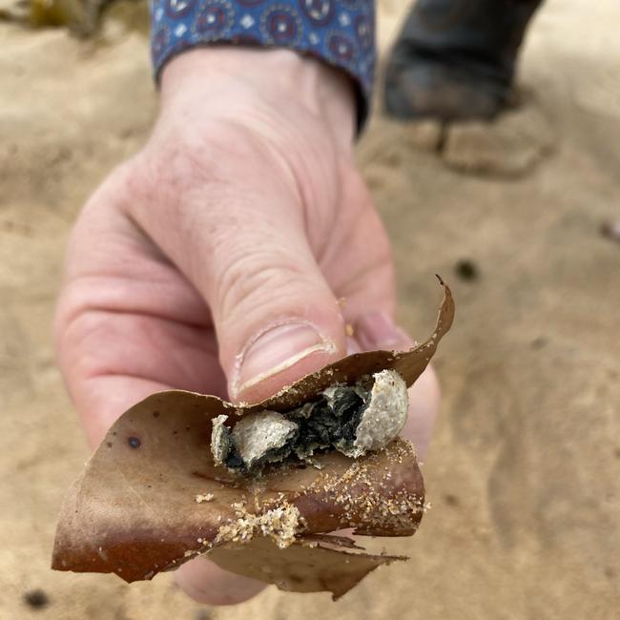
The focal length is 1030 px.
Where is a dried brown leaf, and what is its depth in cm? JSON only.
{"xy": [181, 465], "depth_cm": 18.6}
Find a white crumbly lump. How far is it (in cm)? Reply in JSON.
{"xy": [285, 431], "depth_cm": 18.3}
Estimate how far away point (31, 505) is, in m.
0.264
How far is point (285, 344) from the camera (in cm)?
20.1
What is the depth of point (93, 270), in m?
0.263
